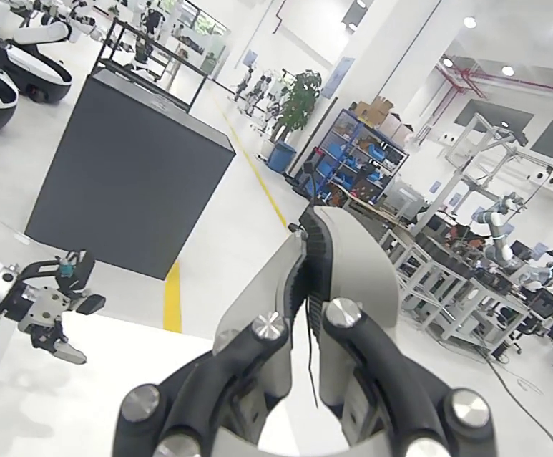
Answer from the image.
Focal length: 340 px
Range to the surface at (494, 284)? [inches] 149 in
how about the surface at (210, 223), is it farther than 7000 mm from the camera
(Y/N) N
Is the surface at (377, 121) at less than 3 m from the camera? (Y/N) N
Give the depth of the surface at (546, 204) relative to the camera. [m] 6.10 m
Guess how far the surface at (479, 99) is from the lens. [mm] 7009 mm
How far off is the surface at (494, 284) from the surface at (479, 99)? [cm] 507 cm
